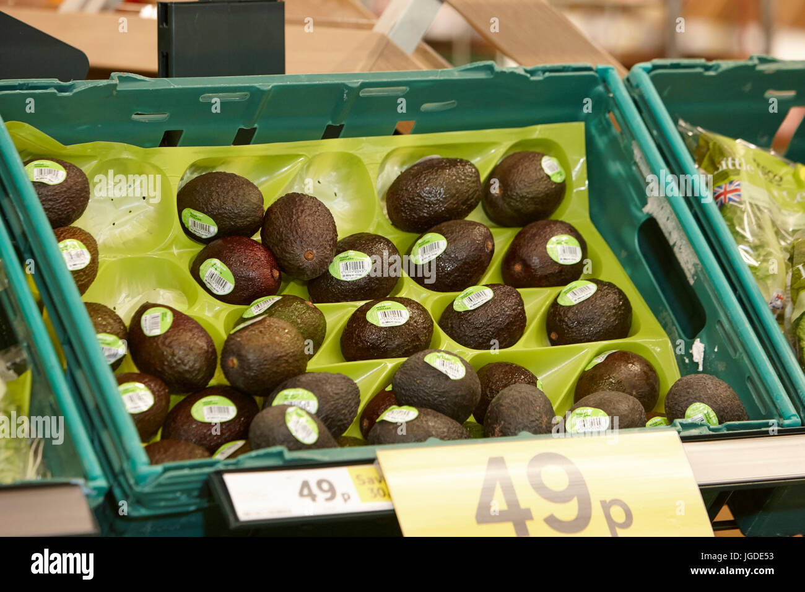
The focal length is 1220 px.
<question>Is the avocado seen at (413, 426) the larger one, or is the dark green avocado seen at (358, 270)?</question>
<answer>The dark green avocado</answer>
<question>how wide the dark green avocado seen at (358, 270) is?</question>
<answer>7.7 cm</answer>
<question>Which is farther away in this picture, the avocado seen at (413, 426) or the dark green avocado seen at (358, 270)?</question>
<answer>The dark green avocado</answer>
